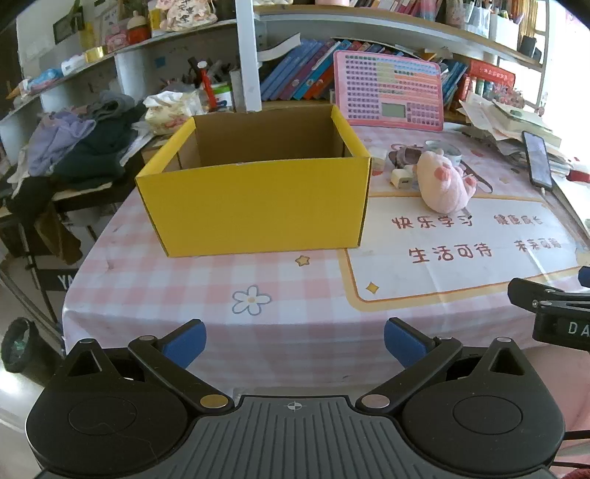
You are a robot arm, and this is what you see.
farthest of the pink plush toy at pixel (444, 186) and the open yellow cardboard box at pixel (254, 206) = pink plush toy
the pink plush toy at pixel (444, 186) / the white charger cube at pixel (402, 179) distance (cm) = 9
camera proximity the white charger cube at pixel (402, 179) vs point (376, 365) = point (376, 365)
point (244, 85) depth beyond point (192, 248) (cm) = 29
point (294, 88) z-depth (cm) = 69
